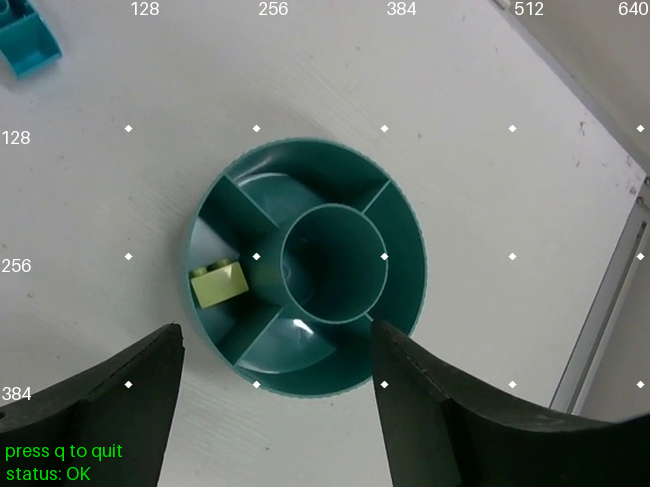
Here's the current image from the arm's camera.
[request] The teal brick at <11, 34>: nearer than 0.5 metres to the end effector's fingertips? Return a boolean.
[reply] true
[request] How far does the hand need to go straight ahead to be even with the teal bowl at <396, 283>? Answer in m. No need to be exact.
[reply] 0.11
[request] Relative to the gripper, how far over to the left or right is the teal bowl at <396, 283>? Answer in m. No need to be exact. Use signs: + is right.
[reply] 0.08
